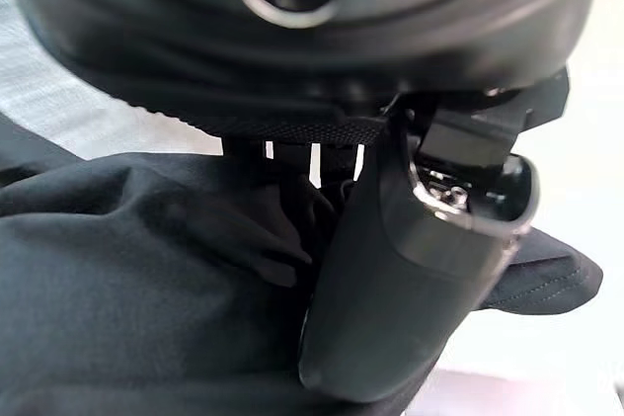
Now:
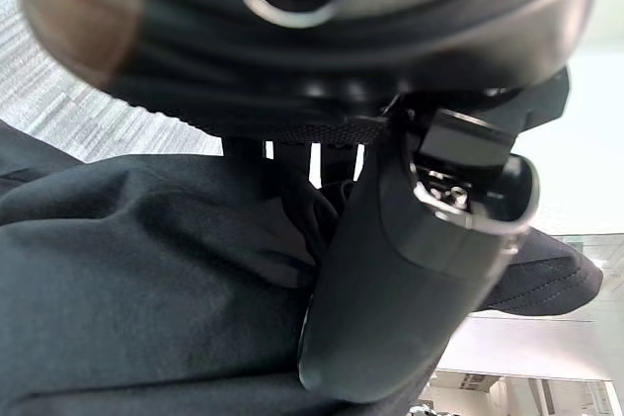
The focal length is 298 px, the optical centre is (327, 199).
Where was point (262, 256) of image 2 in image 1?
moved
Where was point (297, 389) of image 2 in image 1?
moved
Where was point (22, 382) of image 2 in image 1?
moved
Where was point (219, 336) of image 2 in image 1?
moved
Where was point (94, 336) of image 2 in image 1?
moved
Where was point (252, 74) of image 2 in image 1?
on the gripper
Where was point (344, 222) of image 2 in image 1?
on the gripper
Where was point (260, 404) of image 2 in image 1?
moved
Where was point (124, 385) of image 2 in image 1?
moved
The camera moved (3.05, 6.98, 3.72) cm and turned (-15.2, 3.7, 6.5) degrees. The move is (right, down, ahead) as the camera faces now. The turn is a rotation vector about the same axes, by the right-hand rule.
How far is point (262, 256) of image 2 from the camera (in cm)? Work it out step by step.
Same point in image 1: it moved, so can't triangulate
Depth by eye ~ 8.2 cm
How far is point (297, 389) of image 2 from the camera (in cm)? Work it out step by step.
Same point in image 1: it moved, so can't triangulate
Depth by eye ~ 8.1 cm
